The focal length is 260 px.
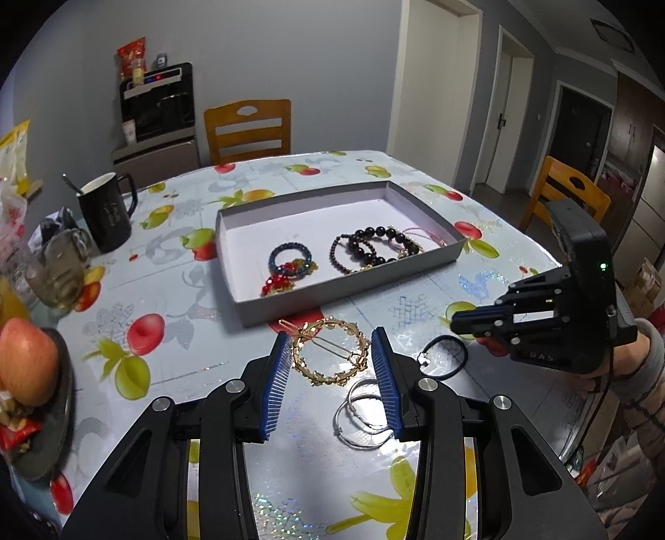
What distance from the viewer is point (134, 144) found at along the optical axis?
716 millimetres

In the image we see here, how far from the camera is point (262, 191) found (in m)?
0.459

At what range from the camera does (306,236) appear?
1.134 feet

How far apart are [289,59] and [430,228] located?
1.346 meters

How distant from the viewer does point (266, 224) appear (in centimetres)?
36.6

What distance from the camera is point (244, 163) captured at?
22.95 inches

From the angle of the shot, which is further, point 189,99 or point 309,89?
point 309,89

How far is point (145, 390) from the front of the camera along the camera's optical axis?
16.7 centimetres

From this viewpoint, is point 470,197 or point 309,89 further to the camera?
point 470,197

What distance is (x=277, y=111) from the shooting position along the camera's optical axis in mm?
1021

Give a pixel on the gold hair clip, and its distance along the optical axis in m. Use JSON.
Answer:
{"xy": [331, 353], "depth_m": 0.219}

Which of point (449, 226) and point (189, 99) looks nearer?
point (449, 226)

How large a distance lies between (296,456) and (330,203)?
355 mm

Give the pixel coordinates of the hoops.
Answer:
[362, 416]

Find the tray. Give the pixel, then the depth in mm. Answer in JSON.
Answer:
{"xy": [353, 287], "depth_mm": 260}

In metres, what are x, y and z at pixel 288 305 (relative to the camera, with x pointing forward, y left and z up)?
(0.234, 0.041, -0.029)

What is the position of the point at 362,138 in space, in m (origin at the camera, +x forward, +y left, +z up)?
(1.553, -0.201, 0.922)

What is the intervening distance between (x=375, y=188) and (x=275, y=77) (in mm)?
1189

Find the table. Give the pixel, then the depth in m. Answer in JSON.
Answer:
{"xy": [175, 266], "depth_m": 0.291}

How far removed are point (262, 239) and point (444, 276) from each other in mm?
245

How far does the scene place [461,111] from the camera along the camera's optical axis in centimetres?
175.1
